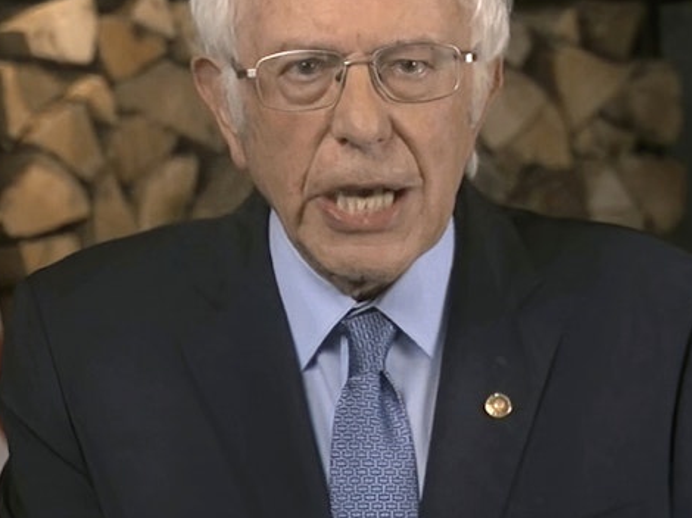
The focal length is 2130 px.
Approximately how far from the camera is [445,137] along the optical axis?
1773 millimetres

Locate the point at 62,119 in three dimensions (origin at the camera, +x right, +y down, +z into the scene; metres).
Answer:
(-0.42, -0.21, 3.20)

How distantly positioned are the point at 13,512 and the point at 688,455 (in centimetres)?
58

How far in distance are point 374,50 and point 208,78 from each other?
0.67ft

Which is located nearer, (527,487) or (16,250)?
(527,487)

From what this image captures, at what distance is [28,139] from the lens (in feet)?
10.5

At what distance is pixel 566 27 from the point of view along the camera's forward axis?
3.76m

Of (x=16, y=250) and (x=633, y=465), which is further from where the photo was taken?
(x=16, y=250)

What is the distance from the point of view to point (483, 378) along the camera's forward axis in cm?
181

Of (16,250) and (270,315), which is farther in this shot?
(16,250)

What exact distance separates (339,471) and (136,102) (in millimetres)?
1609

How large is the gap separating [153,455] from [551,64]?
206 cm

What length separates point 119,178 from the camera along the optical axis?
10.9 ft

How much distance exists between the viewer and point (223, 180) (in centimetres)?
342

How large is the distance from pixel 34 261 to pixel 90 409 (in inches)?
56.4

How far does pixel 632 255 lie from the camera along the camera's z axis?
6.26 ft

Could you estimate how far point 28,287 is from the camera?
6.31ft

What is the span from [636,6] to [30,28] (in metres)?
1.24

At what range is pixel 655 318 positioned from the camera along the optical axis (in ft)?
6.09

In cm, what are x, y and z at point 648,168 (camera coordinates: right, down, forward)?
(55, -16, 386)

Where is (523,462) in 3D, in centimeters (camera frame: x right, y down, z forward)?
(15, 17, 180)
